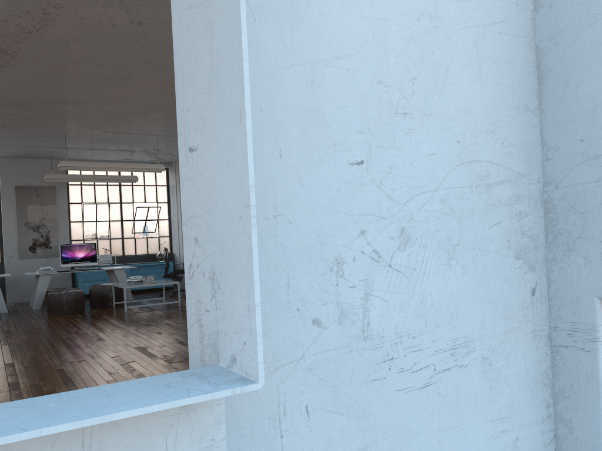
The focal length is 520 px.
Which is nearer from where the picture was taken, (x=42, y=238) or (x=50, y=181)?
(x=50, y=181)

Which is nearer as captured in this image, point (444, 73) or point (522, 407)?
point (444, 73)

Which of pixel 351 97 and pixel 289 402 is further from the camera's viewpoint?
pixel 351 97

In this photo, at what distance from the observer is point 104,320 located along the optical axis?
814cm

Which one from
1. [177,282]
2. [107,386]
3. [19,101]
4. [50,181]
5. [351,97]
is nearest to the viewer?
[107,386]

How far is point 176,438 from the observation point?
98 centimetres

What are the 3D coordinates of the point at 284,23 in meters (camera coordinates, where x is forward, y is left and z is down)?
(1.33, 0.04, -0.55)

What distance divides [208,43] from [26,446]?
783 millimetres

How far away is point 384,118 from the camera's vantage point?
1501mm

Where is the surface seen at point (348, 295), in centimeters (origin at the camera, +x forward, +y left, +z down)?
(142, -13, 15)

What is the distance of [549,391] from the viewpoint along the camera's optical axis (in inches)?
73.9

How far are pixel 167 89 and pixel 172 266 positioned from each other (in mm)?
6709

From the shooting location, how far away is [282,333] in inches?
51.6

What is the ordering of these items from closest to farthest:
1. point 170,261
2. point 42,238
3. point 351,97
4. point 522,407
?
point 351,97
point 522,407
point 42,238
point 170,261

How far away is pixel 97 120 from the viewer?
28.4ft

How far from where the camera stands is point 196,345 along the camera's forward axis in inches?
45.1

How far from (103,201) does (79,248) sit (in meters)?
2.40

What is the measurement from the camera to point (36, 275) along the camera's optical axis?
10099 millimetres

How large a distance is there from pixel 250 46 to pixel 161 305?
9070 mm

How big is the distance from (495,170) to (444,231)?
32 centimetres

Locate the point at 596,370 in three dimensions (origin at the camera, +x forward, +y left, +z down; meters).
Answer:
(1.75, -0.99, 0.44)

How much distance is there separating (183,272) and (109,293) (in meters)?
1.84

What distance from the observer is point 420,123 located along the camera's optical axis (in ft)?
5.16
